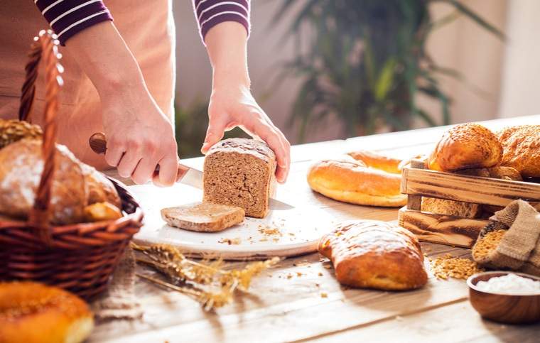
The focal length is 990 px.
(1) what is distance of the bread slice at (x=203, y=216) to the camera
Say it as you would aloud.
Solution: One hundred twenty-eight centimetres.
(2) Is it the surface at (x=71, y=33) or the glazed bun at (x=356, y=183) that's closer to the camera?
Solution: The surface at (x=71, y=33).
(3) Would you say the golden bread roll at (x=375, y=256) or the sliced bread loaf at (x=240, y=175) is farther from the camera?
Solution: The sliced bread loaf.
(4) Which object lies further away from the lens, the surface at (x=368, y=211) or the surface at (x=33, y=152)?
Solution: The surface at (x=368, y=211).
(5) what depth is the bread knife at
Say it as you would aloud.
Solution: One hundred thirty-nine centimetres.
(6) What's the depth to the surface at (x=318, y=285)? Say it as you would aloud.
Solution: One hundred fourteen centimetres.
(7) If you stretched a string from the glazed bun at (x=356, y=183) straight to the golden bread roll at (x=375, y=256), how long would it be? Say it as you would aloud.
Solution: Thirty-one centimetres.
